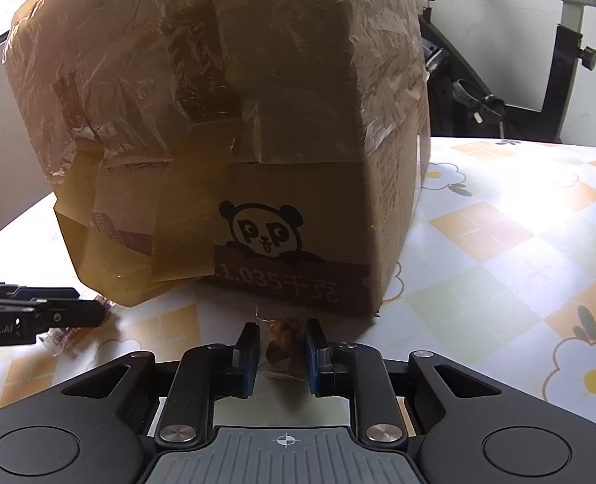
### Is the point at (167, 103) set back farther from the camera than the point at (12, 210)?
No.

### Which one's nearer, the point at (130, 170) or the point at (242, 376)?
The point at (242, 376).

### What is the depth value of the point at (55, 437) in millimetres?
Around 46mm.

